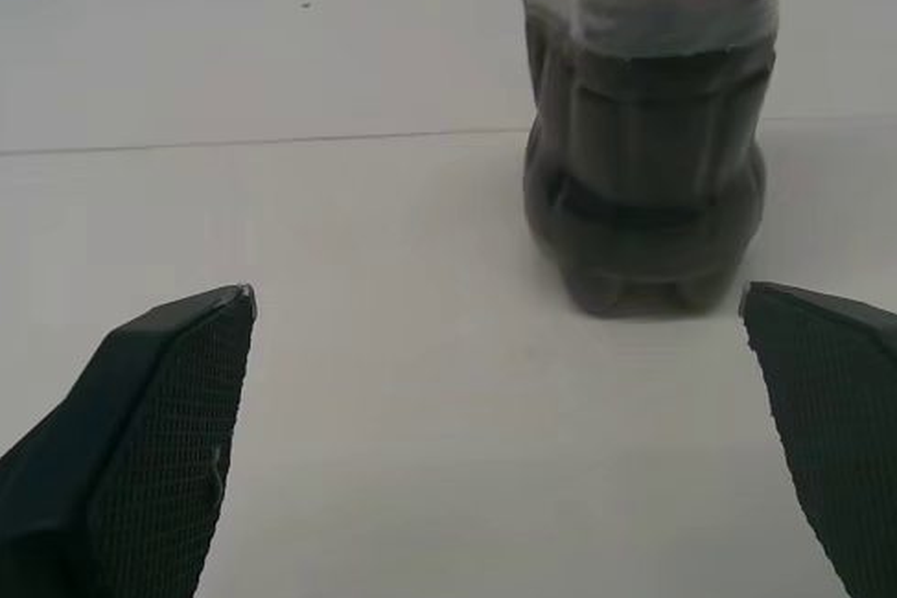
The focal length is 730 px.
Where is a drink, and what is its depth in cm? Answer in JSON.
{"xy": [643, 153], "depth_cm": 17.2}
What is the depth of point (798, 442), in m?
0.088
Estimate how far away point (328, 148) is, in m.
0.308
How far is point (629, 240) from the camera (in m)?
0.188
